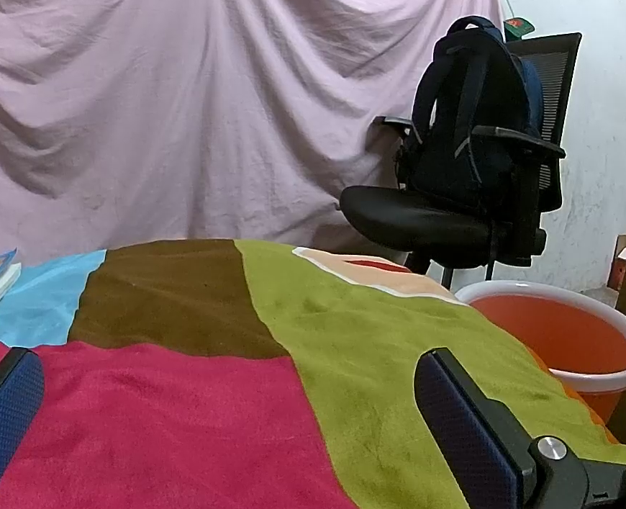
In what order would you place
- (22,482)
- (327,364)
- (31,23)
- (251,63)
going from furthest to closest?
(251,63) → (31,23) → (327,364) → (22,482)

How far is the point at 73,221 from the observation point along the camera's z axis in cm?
103.6

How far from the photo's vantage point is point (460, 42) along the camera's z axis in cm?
89.7

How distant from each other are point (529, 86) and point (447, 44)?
0.720 ft

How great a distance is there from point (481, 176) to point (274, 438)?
2.679ft

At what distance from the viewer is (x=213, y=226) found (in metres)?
1.206

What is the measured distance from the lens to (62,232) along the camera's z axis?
1023 millimetres

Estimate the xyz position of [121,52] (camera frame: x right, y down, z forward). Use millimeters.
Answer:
(-476, -522, 969)

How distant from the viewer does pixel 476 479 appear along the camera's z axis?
7.8cm

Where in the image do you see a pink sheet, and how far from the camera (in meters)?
[193, 78], 1.079 meters

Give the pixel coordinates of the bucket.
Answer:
(561, 338)

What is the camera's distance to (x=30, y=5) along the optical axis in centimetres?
82.5

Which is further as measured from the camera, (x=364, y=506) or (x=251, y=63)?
(x=251, y=63)

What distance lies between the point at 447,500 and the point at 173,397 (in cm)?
14.7

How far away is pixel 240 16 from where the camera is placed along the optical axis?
3.531 ft

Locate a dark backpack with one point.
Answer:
[473,142]

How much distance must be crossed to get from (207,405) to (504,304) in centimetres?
50.3

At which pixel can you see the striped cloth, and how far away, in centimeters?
(193, 417), 20.7 centimeters

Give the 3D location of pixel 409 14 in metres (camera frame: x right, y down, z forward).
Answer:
(0.340, -0.745, 1.235)

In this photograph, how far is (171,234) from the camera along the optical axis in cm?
118.0

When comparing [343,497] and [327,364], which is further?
[327,364]
